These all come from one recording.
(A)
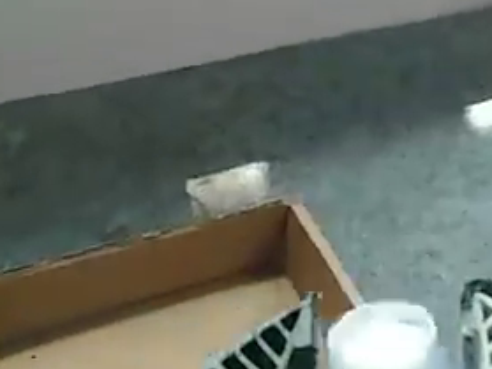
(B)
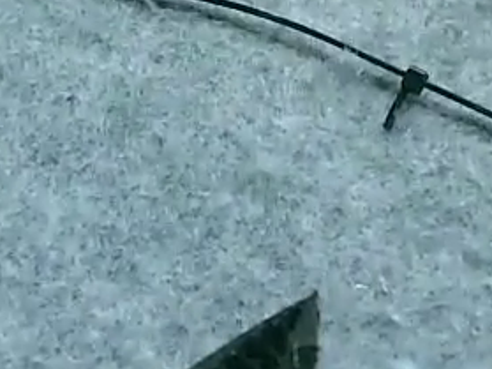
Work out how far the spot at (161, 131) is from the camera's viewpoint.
18.1 cm.

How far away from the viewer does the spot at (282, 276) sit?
16.5 cm.

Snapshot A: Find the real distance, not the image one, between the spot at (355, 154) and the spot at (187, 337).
15.7 cm.

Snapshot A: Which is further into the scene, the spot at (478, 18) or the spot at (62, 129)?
The spot at (478, 18).

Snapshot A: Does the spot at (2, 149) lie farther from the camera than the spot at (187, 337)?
Yep.

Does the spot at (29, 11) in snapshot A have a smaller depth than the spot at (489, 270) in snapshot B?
Nope.

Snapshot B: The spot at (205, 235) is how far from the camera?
17.2 cm.

